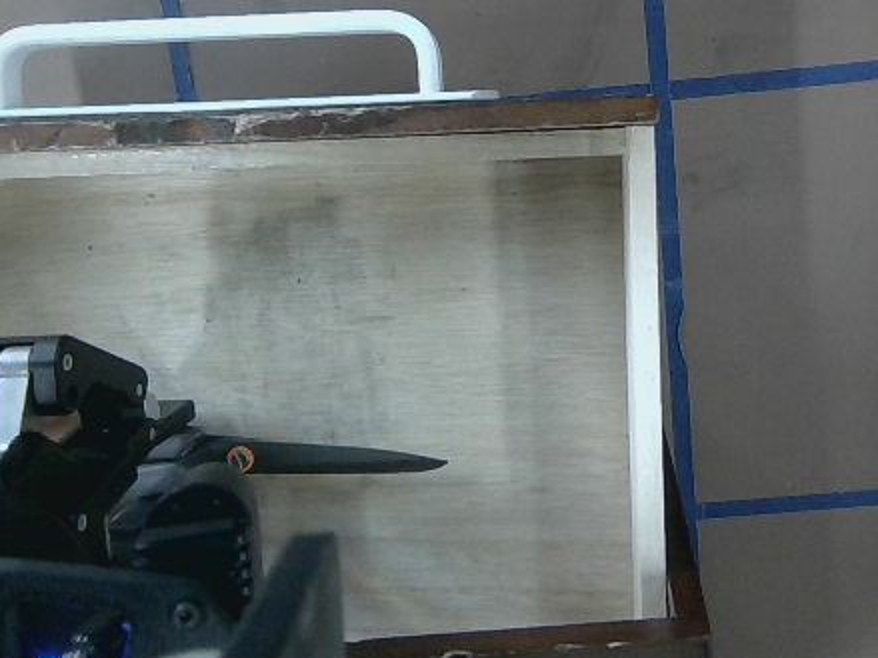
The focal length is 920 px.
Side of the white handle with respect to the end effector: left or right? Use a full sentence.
To center on the white handle, the arm must translate left.
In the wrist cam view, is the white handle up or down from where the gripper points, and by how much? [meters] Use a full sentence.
In the tool frame, the up-or-down offset from the tool line to the white handle is 0.101 m up.
